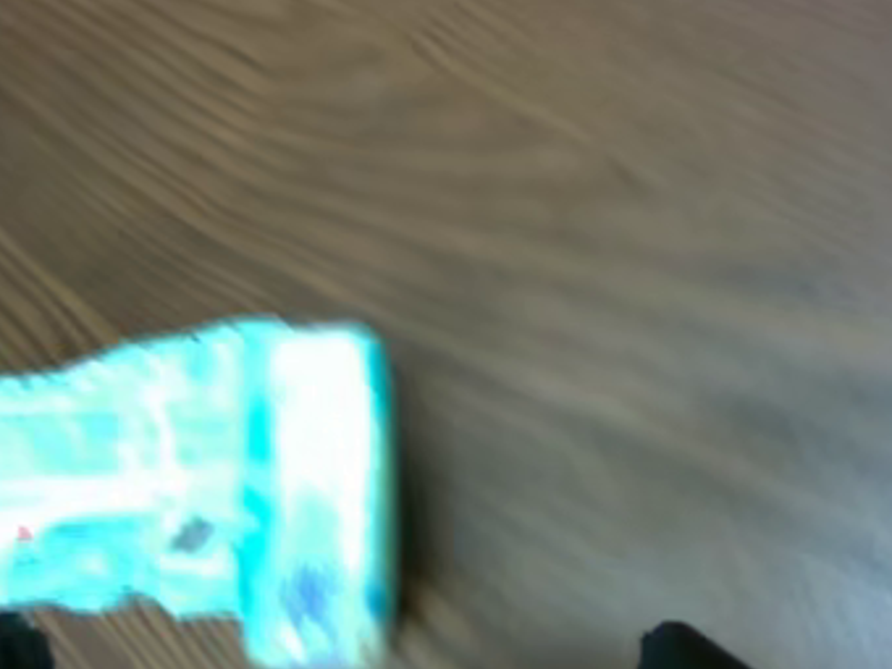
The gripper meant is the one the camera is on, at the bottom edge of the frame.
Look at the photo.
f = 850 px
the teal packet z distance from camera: 225 mm
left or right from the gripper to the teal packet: left
